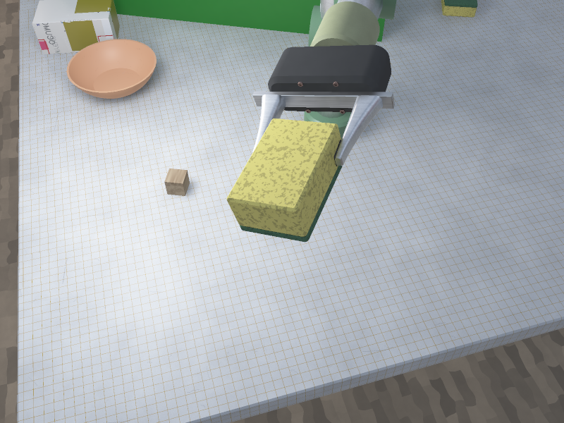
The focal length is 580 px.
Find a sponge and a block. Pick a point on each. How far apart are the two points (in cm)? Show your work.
Sponge: at (287, 179), depth ~ 45.1 cm
Block: at (177, 182), depth ~ 77.0 cm
Gap across the image ~ 14.3 cm
Depth gap = 77.0 - 45.1 = 31.9 cm
Total distance = sqrt(gap across the image**2 + depth gap**2) = sqrt(14.3**2 + 31.9**2) = 35.0 cm
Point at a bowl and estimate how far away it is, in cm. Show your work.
Pixel: (112, 68)
Opposite edges: (67, 68), (154, 68)
Apparent span = 154 - 67 = 87 px
Physical span ~ 13.3 cm
Depth = focal length * physical span / apparent span = 580 * 13.3 / 87 = 88.7 cm
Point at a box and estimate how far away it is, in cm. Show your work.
Pixel: (74, 24)
Opposite edges: (33, 27), (119, 27)
Apparent span = 119 - 33 = 86 px
Physical span ~ 13.8 cm
Depth = focal length * physical span / apparent span = 580 * 13.8 / 86 = 93.1 cm
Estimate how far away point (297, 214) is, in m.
0.433
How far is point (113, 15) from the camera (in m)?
1.001
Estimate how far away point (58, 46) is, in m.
0.986
